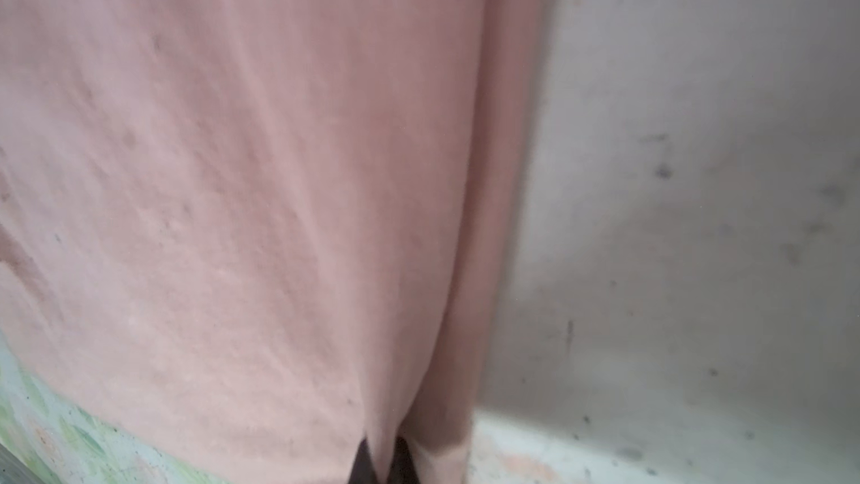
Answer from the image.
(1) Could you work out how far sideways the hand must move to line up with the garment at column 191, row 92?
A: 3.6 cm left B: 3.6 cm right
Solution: A: 3.6 cm left
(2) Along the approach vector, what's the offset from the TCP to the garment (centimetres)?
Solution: 1.7 cm
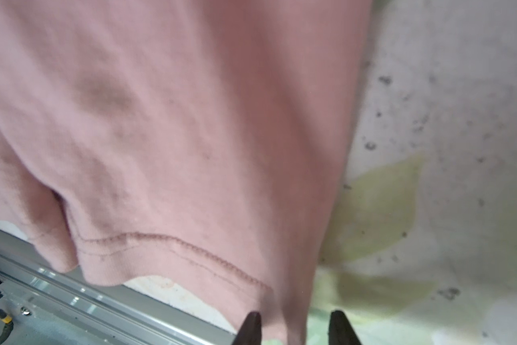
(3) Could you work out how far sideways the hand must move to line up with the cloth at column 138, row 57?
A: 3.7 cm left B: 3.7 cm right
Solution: A: 3.7 cm left
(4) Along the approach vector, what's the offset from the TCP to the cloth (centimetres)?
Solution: 0.9 cm
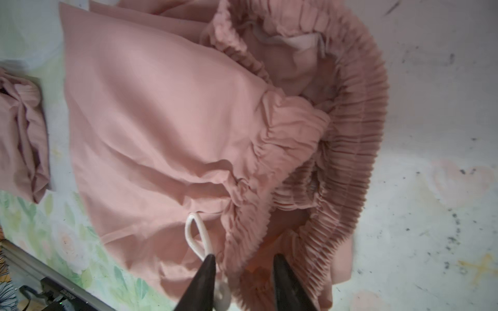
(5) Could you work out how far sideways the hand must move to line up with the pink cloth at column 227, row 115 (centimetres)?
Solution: 0.9 cm left
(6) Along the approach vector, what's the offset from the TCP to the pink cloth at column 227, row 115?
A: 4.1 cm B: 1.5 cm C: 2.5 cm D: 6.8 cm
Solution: A: 4.1 cm
